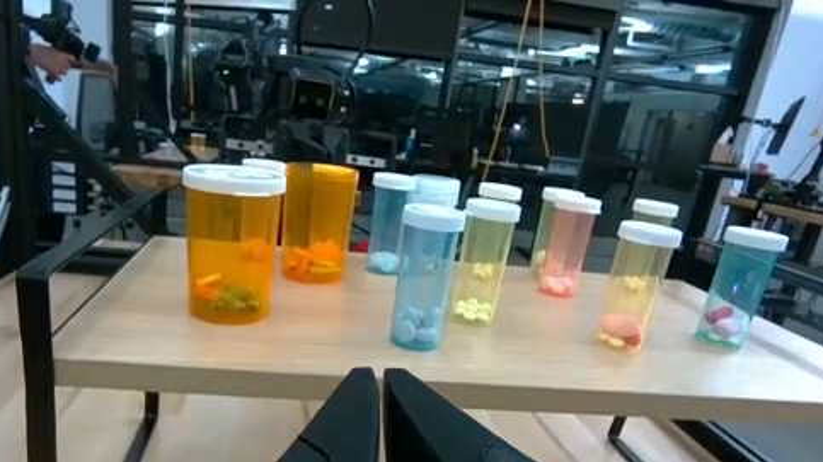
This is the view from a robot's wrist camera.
The blue bottle near (x=433, y=224) — how long is it?
1) 6.5 cm
2) 12.4 cm
-> 1
the blue bottle near (x=433, y=224) broader than 1 cm
1) Yes
2) No
-> 1
